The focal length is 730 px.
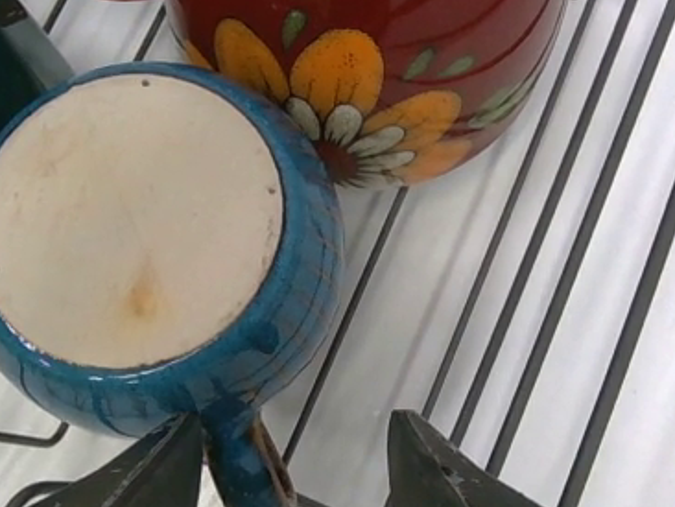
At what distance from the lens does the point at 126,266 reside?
0.14 m

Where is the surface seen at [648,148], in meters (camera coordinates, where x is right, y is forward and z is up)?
(0.100, 0.241, 0.033)

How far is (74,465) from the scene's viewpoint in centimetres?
20.9

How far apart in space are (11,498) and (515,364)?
0.16m

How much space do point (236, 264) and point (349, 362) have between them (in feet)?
0.30

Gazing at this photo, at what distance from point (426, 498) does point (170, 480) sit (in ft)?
0.15

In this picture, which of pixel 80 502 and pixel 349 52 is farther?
pixel 349 52

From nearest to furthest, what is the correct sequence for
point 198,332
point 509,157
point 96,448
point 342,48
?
point 198,332 < point 342,48 < point 96,448 < point 509,157

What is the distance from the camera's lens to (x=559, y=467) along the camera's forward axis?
213 mm

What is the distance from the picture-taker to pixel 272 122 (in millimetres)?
144

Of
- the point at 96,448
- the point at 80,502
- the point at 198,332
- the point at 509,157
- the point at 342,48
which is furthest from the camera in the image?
the point at 509,157

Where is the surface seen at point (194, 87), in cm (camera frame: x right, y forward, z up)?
(-2.9, 14.7, 3.3)

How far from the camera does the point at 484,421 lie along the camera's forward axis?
0.22m

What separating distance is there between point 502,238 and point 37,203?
0.14m

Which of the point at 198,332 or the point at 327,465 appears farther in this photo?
the point at 327,465

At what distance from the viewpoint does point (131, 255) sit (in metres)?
0.14

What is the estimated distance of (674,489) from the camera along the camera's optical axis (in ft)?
0.70

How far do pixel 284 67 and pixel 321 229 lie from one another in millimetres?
42

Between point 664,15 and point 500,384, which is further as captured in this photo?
point 664,15

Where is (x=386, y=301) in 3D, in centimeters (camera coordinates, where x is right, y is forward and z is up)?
(1.5, 22.5, -1.5)

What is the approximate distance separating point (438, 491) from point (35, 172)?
99mm

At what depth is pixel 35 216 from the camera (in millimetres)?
140

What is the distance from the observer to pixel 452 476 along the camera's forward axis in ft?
0.34
